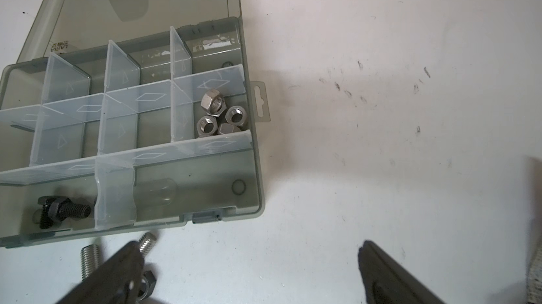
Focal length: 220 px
Test item: indicate whether the stored black screw at pixel x=59, y=208 is located left or right of the gripper.
Answer:
left
how far ahead of the gripper tips is the stored black screw at pixel x=59, y=208 along its axis
(in m)
Answer:
0.118m
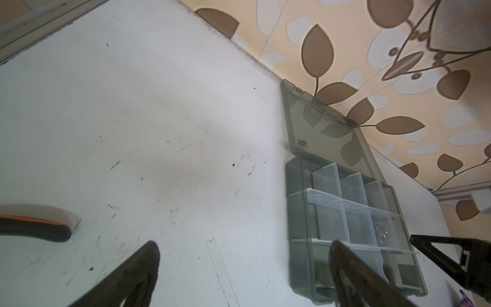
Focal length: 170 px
Test item: indicate whether the orange-and-black handle is located left or right of the gripper.
Answer:
left
how far ahead of the gripper tips is the orange-and-black handle along its axis
(in m)
Answer:
0.042m
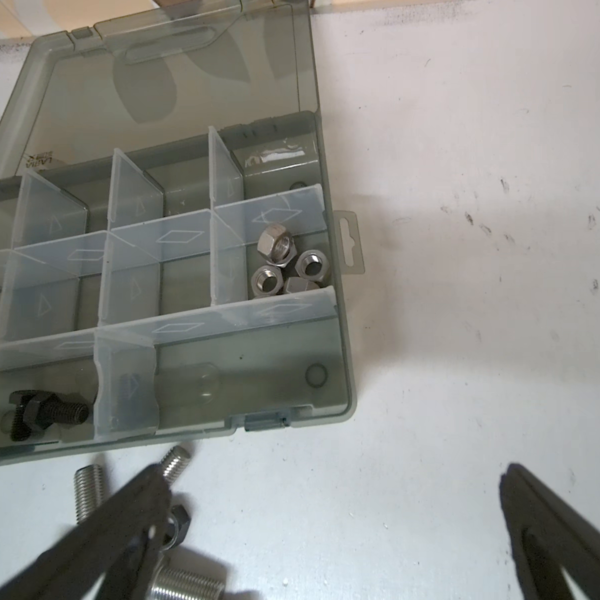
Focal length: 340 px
Test item: indicate whether the translucent grey plastic organizer case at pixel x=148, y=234 is located left or right of the gripper.
Answer:
left
how far ahead of the gripper tips is the translucent grey plastic organizer case along its axis
(in m)
Answer:
0.164m
